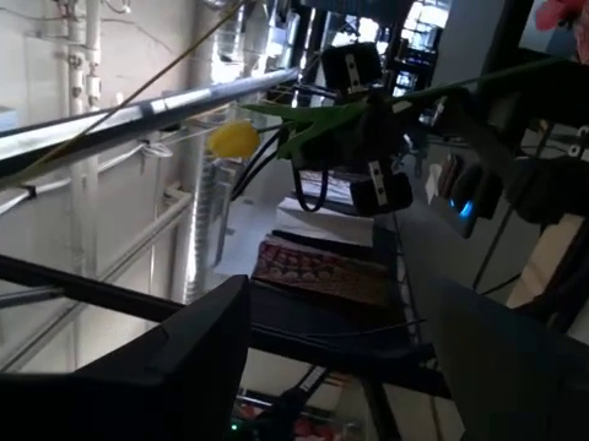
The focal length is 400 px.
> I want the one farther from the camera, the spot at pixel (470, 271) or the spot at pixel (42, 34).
spot at pixel (470, 271)
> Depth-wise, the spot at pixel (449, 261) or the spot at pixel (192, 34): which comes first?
spot at pixel (449, 261)
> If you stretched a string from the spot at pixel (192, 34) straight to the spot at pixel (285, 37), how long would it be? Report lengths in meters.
1.56
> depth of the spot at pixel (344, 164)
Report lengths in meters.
0.43
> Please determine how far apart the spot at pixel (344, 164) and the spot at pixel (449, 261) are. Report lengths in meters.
3.21
